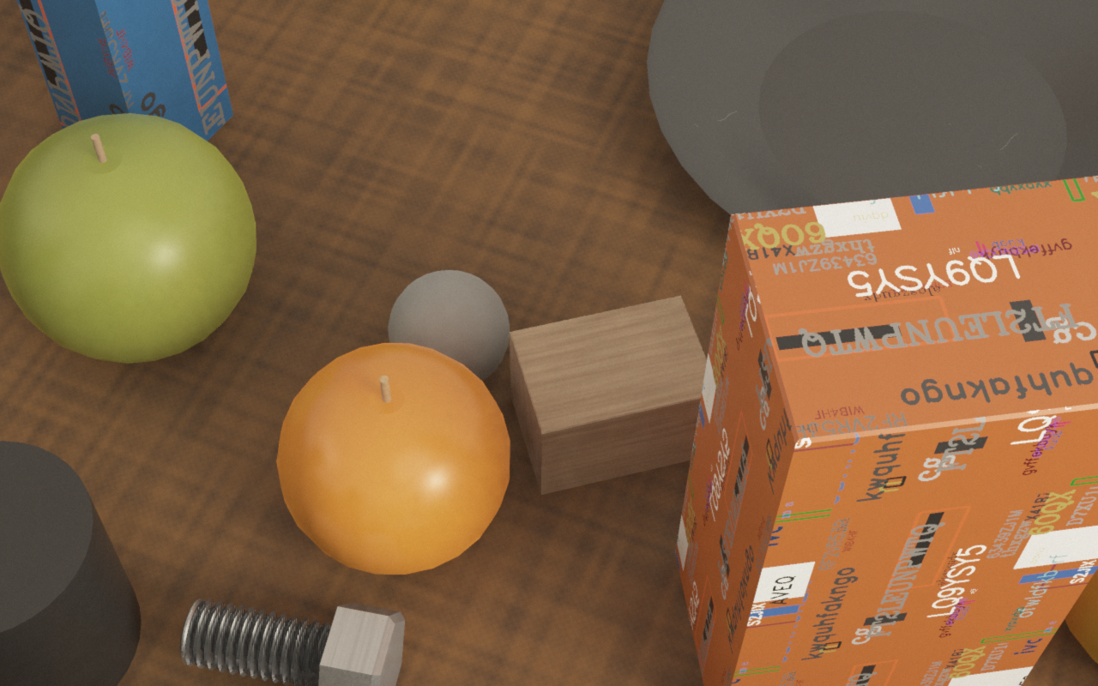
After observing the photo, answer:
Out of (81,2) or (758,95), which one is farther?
(758,95)

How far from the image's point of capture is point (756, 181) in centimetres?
55.3

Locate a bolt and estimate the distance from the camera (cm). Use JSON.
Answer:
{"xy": [296, 645], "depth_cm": 43.1}

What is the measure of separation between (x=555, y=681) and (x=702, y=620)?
0.157ft

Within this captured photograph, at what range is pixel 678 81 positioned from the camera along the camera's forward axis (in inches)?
22.44

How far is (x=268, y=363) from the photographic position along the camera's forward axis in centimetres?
51.7

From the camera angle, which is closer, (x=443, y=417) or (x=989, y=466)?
(x=989, y=466)

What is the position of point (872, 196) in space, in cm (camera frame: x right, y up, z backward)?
(11.8, 5.3, -55.8)

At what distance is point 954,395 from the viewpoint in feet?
1.03

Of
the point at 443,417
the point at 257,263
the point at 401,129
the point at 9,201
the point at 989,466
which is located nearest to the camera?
the point at 989,466

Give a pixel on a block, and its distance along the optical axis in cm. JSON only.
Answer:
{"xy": [607, 393], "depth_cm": 46.7}

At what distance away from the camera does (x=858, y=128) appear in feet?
1.90

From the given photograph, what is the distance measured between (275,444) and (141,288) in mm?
69

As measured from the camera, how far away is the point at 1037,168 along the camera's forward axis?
1.860ft

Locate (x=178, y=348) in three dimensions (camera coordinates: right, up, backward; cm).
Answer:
(-11.9, -0.2, -49.2)

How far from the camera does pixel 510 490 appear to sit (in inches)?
19.26

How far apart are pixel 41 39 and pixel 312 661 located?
0.782 ft

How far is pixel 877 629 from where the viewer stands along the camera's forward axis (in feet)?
1.28

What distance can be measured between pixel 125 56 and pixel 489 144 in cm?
13.8
